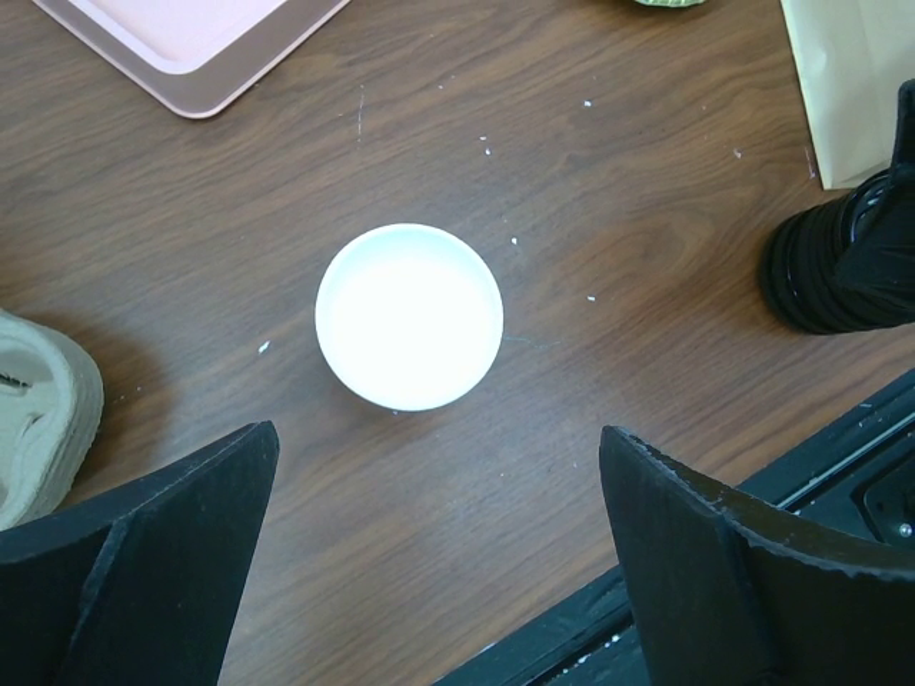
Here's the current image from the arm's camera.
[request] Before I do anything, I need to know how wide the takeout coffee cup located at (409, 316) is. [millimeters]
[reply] 89mm
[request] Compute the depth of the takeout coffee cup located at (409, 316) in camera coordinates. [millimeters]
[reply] 262mm
